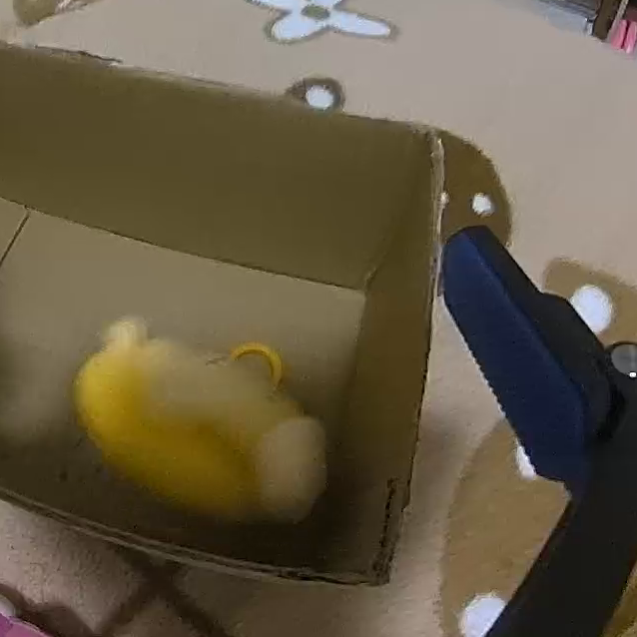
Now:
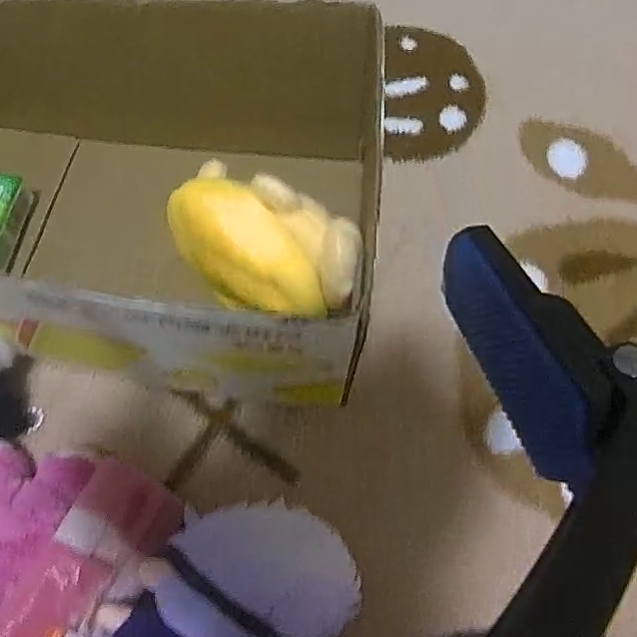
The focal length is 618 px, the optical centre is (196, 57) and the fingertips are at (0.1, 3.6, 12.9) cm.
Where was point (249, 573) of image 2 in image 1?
out of view
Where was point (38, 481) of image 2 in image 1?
out of view
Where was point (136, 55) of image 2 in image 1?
[117, 136]
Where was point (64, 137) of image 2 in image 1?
[12, 203]
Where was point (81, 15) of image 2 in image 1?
[50, 75]
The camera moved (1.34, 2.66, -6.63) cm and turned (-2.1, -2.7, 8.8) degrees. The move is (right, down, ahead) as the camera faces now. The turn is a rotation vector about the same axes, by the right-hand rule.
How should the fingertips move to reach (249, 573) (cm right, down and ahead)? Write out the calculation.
Match in image 1: out of view, so can't triangulate
Depth by eye ~ 15.5 cm
Right of the camera ~ 1.8 cm
Down from the camera ~ 17.7 cm
Offset = (right, down, depth) - fingertips = (1.8, 17.7, 15.5) - (0.1, 3.6, 12.9) = (1.7, 14.1, 2.6) cm
Between the fingers? no
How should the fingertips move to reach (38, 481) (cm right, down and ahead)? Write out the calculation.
Match in image 1: out of view, so can't triangulate
Depth by eye ~ 20.1 cm
Right of the camera ~ -6.4 cm
Down from the camera ~ 17.2 cm
Offset = (right, down, depth) - fingertips = (-6.4, 17.2, 20.1) - (0.1, 3.6, 12.9) = (-6.5, 13.6, 7.2) cm
Between the fingers? no
